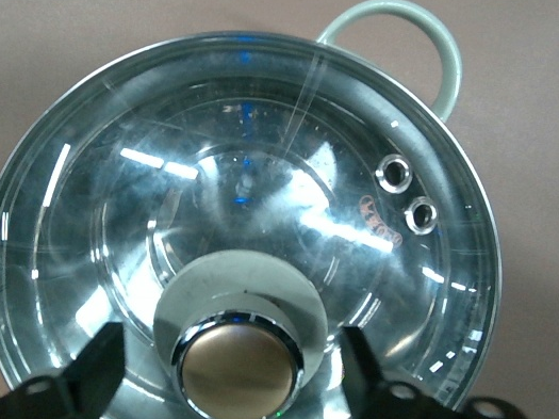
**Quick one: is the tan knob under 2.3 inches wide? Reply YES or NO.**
YES

